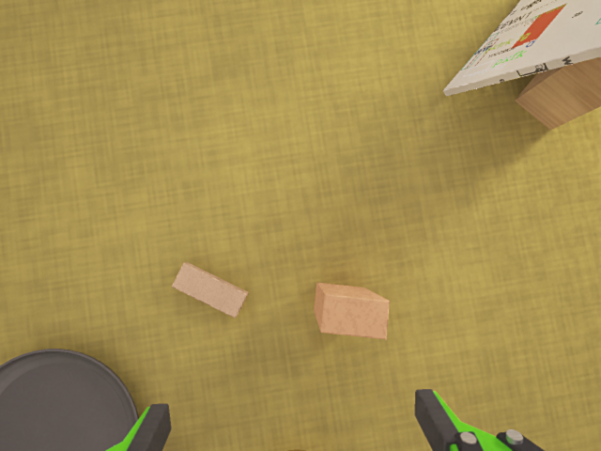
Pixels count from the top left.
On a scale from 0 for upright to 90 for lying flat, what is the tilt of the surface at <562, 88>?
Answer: About 0°.
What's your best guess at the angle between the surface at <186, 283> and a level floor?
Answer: About 0°.
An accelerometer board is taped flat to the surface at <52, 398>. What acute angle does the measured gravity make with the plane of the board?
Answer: About 90°.
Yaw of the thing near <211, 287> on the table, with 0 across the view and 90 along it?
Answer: About 26°.
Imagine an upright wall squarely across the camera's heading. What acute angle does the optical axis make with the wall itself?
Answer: About 4°.
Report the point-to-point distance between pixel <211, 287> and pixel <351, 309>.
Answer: About 12 cm.
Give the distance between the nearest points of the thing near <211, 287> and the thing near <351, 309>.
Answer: About 6 cm.
